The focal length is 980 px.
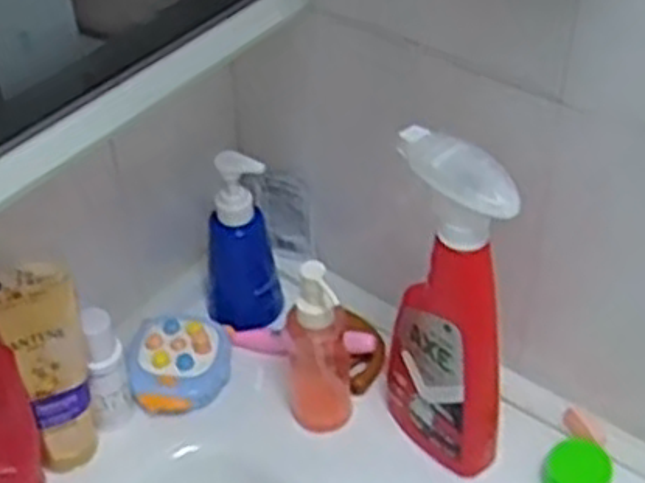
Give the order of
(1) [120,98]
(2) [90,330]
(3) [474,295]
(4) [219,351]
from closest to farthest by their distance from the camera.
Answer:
(1) [120,98] → (3) [474,295] → (2) [90,330] → (4) [219,351]

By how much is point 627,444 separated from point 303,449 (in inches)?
9.62

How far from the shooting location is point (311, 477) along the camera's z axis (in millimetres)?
761

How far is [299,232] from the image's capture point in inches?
34.13

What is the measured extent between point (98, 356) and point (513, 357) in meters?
0.333

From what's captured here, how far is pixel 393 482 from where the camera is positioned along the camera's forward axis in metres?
0.755

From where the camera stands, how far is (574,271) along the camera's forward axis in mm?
730

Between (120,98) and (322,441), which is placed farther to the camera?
(322,441)

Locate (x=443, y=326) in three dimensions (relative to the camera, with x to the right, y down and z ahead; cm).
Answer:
(8.1, 5.7, 65.9)

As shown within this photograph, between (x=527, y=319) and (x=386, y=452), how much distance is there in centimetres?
15.3

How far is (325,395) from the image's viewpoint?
772 millimetres

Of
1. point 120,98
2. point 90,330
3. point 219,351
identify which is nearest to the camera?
point 120,98

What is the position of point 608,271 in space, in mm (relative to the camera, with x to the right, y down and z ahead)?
(206, 21, 711)

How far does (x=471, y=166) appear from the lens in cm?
58.8

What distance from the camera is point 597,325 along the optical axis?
0.747 m

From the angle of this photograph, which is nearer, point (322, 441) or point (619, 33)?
point (619, 33)

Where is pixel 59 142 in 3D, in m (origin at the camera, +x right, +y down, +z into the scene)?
(-0.147, -0.056, 0.547)

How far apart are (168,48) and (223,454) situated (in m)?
0.345

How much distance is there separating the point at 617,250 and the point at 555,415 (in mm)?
152

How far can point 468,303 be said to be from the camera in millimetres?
650

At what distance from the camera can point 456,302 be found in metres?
0.650

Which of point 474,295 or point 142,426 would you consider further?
point 142,426

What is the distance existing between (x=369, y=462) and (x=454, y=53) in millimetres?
321
